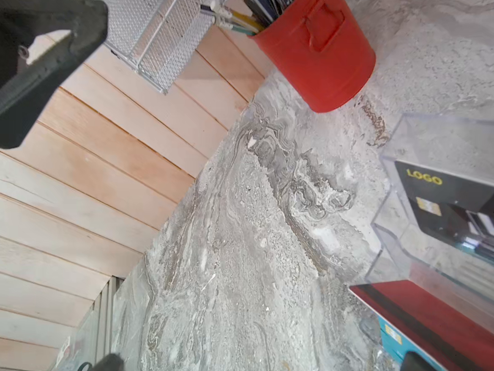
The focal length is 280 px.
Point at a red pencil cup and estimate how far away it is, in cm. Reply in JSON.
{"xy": [314, 43], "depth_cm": 27.8}
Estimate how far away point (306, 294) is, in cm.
24.9
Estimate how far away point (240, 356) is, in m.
0.271
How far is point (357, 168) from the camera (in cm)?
27.0
